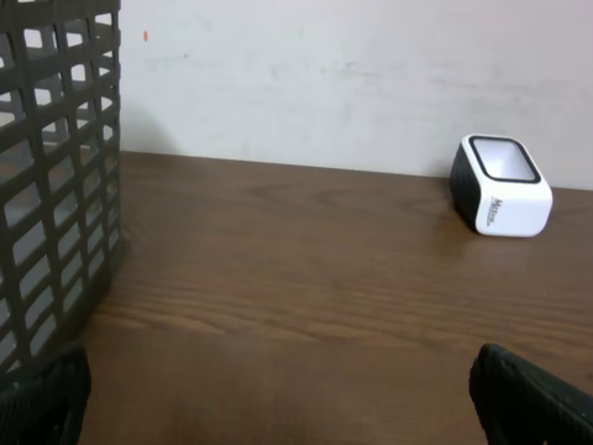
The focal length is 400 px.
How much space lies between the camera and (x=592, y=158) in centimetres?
61.8

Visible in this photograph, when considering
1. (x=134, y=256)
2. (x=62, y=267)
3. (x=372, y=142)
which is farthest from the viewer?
(x=372, y=142)

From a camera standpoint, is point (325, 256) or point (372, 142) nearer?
point (325, 256)

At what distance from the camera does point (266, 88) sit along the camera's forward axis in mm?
559

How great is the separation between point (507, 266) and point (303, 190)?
26.0 cm

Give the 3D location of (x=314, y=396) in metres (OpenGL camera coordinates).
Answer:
(0.012, -0.122, -0.282)

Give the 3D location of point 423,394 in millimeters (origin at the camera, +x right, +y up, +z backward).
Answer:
(91, -124, -292)

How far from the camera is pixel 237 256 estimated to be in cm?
41.1

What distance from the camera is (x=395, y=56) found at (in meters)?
0.539

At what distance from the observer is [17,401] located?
2.69 inches

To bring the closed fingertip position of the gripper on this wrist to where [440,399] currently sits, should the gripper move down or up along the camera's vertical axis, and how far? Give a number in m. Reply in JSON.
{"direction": "down", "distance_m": 0.093}

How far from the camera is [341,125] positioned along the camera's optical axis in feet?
1.926

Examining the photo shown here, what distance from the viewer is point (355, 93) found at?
563mm

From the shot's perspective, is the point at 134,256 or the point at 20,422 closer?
the point at 20,422

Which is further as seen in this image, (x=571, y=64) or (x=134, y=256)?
(x=571, y=64)

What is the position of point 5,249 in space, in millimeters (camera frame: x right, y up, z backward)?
(-137, -13, -181)

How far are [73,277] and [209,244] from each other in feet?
0.563

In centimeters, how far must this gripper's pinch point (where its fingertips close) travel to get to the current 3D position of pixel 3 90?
16.5

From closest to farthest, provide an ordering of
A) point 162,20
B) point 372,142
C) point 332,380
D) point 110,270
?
point 332,380 < point 110,270 < point 162,20 < point 372,142

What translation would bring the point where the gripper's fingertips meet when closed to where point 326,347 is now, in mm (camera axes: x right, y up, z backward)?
(29, -66, -226)

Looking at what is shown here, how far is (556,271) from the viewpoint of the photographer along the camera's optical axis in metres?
0.443

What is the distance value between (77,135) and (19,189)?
0.060 metres

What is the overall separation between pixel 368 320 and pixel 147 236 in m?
0.245

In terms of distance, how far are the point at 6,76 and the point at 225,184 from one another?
0.382m

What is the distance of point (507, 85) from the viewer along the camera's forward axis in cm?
56.0

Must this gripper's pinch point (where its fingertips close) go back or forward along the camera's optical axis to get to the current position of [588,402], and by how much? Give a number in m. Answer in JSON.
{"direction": "back", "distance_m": 0.028}

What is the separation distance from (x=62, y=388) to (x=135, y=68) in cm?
55.7
